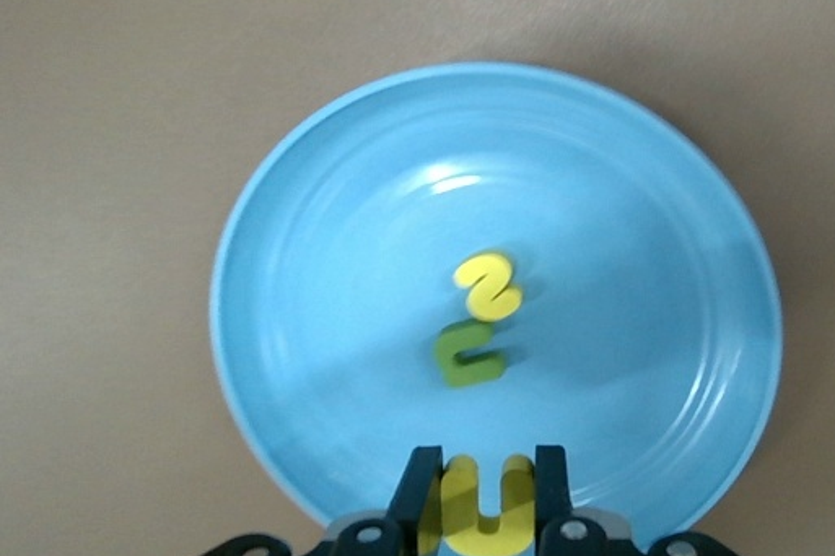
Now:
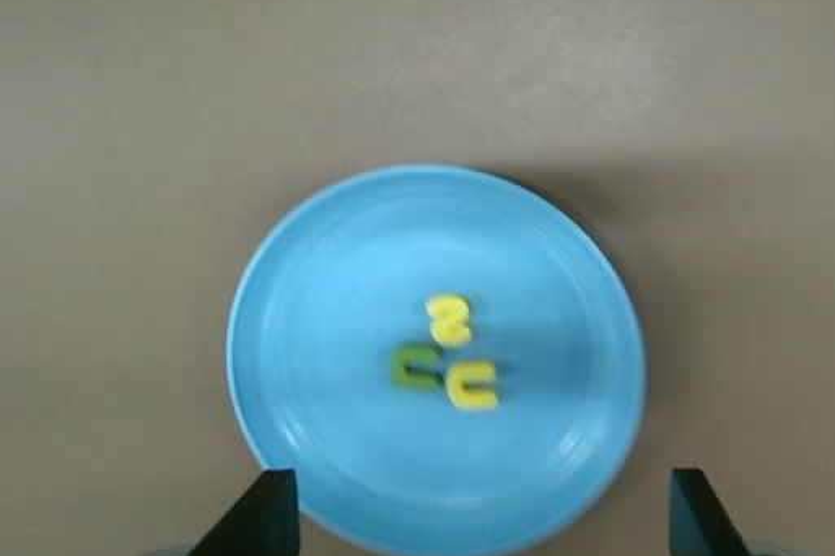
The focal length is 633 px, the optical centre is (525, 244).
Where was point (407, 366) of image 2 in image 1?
[456, 355]
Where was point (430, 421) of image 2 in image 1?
[514, 414]
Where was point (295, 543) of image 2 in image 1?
on the gripper
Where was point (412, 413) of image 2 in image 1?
[488, 412]
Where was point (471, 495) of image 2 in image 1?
[601, 485]
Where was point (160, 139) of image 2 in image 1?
[59, 197]
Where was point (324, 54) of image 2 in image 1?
[188, 4]
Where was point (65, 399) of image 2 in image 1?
[111, 527]
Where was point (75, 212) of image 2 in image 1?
[16, 320]
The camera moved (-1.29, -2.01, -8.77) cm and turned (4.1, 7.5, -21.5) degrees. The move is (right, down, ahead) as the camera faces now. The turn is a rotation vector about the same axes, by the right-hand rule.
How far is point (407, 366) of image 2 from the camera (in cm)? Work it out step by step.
Match in image 1: (456, 355)
Lens distortion: small
With the camera's turn undone = (456, 355) rotated by (-4.1, -7.5, 21.5) degrees = (324, 355)
Parallax in x = 324 − 407 = -83 px
Pixels from centre = 324 − 525 = -201 px
Depth = (focal length × move right − pixels from centre × move ahead) ÷ parallax = (633 × (-1.29) − (-201) × (-8.77)) ÷ (-83) = (-816.57 − 1762.77) ÷ (-83) = -2579.34 ÷ (-83) = 31.1 cm
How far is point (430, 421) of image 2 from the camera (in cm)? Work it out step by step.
Match in image 1: (514, 414)
Lens distortion: small
With the camera's turn undone = (514, 414) rotated by (-4.1, -7.5, 21.5) degrees = (358, 434)
Parallax in x = 358 − 430 = -72 px
Pixels from centre = 358 − 525 = -167 px
Depth = (focal length × move right − pixels from centre × move ahead) ÷ parallax = (633 × (-1.29) − (-167) × (-8.77)) ÷ (-72) = (-816.57 − 1464.59) ÷ (-72) = -2281.16 ÷ (-72) = 31.7 cm
